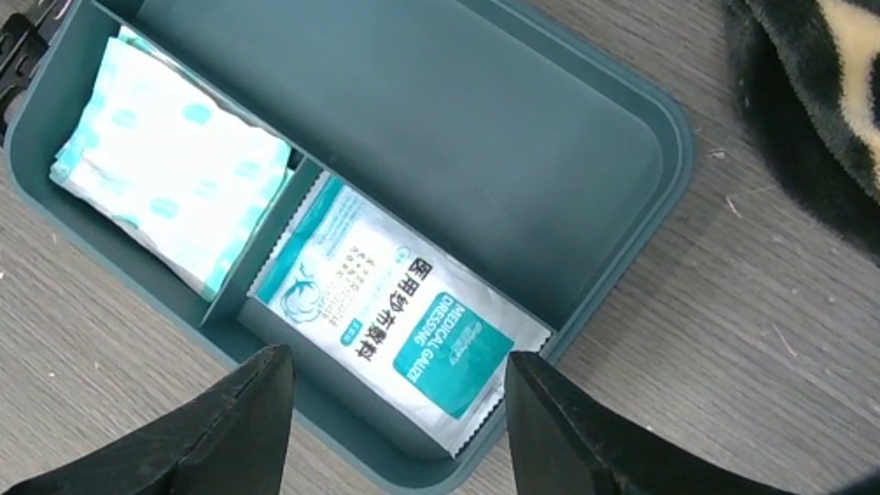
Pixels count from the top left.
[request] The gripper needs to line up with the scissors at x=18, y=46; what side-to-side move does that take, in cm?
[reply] 15.9 cm to the left
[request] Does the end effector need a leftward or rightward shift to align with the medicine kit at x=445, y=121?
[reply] Right
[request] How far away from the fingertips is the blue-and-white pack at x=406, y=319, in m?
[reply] 0.097 m
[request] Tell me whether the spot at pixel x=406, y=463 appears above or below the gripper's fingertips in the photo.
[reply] Below
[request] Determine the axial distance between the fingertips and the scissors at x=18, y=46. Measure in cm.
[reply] 17.4 cm
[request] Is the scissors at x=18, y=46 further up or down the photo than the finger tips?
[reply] Up
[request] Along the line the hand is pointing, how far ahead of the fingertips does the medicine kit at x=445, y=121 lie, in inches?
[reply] 4.8 in
